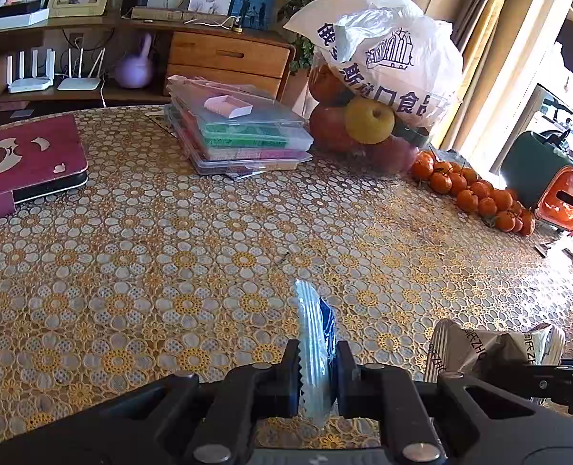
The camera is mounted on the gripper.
1. Distance, the spot at pixel [138, 256] to the spot at pixel [234, 349] in centimeters?
10.9 cm
2. Distance, the spot at pixel [261, 397] to the spot at pixel [457, 223] in centimeters?
44.6 cm
3. Distance, the spot at pixel [188, 298] to the spot at pixel [382, 15] in centimeters?
37.2 cm
